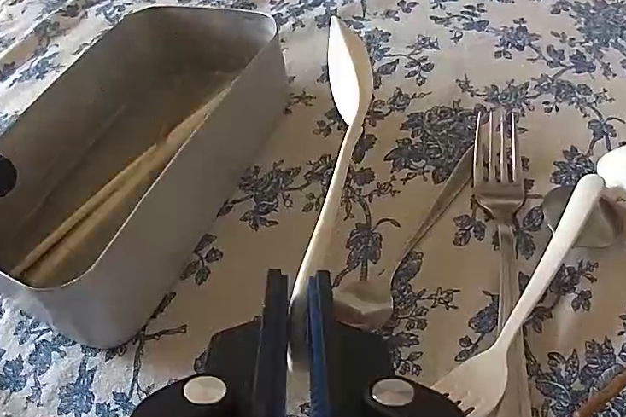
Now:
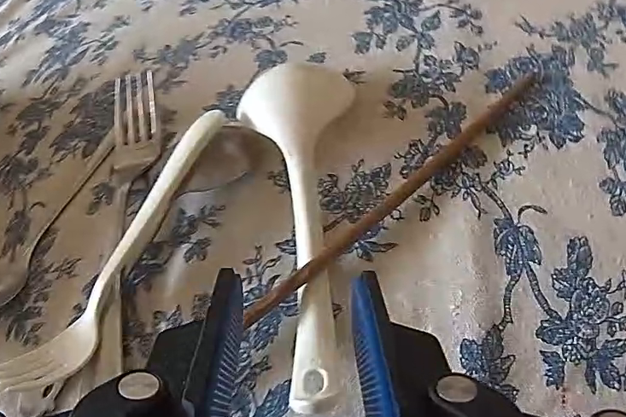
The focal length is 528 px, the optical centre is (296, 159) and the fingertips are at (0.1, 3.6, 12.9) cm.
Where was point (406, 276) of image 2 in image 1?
out of view
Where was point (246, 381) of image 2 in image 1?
out of view
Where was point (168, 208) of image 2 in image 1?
[563, 259]
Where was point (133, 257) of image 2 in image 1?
[536, 301]
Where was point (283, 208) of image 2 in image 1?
out of view
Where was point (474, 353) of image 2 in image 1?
out of view
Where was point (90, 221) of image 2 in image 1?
[460, 252]
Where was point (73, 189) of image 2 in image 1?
[430, 214]
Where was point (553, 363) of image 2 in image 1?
out of view
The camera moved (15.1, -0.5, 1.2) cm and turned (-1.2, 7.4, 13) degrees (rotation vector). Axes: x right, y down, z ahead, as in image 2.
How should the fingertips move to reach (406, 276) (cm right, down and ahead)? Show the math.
Match in image 1: out of view, so can't triangulate
Depth by eye ≈ 18.3 cm
Right of the camera ≈ 4.0 cm
Down from the camera ≈ 4.2 cm
Offset = (right, down, depth) − fingertips = (4.0, 4.2, 18.3) − (0.1, 3.6, 12.9) = (3.9, 0.6, 5.4) cm
Would the fingertips close on that exact spot? no
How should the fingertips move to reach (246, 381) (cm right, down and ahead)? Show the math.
Match in image 1: out of view, so can't triangulate
Depth by eye ≈ 16.9 cm
Right of the camera ≈ -1.7 cm
Down from the camera ≈ 7.6 cm
Offset = (right, down, depth) − fingertips = (-1.7, 7.6, 16.9) − (0.1, 3.6, 12.9) = (-1.8, 4.0, 4.0) cm
Would the fingertips close on that exact spot? no
